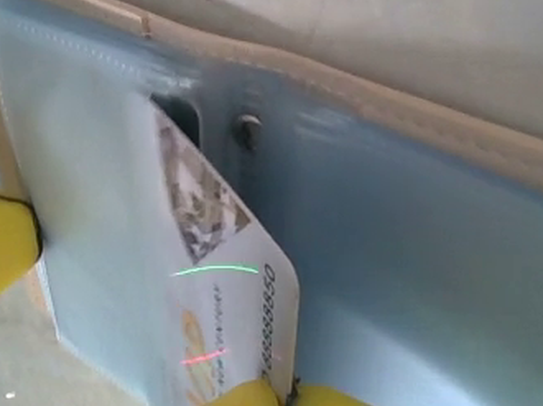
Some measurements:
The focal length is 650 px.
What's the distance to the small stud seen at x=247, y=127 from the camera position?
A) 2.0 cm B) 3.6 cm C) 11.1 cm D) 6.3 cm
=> C)
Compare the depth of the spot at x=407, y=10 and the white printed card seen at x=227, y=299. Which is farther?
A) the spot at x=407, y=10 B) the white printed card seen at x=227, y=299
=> B)
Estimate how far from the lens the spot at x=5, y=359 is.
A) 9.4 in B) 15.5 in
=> A)
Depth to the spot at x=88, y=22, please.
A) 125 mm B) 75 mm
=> A)
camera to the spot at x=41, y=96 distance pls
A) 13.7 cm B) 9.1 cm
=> A)
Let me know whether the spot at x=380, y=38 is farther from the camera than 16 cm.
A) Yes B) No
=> B)
